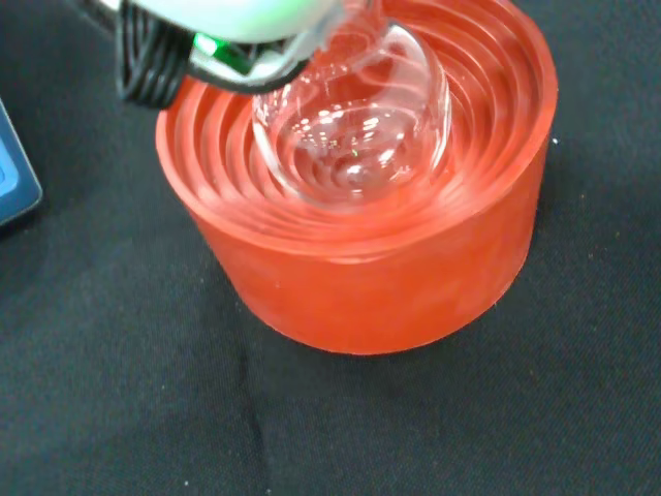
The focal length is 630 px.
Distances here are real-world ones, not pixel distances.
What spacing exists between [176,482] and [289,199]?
75 mm

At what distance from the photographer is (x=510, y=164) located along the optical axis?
0.133m

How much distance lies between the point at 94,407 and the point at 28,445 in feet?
0.062

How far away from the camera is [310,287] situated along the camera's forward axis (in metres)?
0.137

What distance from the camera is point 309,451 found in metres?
0.155

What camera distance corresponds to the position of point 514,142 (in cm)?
13.9

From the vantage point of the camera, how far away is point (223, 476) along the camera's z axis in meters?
0.155

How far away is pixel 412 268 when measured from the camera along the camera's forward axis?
13.1 centimetres

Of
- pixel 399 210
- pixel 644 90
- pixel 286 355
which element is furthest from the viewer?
pixel 644 90

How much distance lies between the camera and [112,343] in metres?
0.181

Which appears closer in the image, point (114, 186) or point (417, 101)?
point (417, 101)

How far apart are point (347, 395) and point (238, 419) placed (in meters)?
0.029

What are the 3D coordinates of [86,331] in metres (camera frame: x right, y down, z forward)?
(-0.072, 0.024, 0.184)

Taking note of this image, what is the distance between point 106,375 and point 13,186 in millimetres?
64

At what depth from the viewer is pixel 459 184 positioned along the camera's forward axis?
0.143 meters

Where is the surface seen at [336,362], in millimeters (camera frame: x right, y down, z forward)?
(1, 30, 167)

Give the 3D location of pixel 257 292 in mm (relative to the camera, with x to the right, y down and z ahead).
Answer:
(-19, 11, 155)

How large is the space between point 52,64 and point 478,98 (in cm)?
18.3

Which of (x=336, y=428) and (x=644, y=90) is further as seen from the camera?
(x=644, y=90)

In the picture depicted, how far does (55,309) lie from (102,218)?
1.33 inches

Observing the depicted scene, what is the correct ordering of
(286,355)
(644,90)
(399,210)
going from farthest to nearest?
(644,90) > (286,355) > (399,210)

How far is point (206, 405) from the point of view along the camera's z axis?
16.6cm
